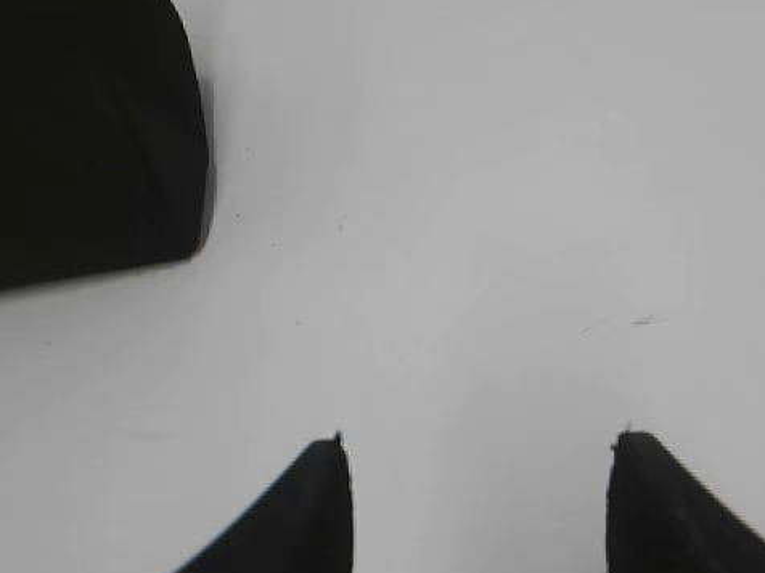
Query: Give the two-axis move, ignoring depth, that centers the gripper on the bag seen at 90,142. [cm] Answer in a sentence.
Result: Translate 16.2 centimeters to the left and 0.9 centimeters up.
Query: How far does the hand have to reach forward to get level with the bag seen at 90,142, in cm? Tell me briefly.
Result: Close to 24.5 centimeters.
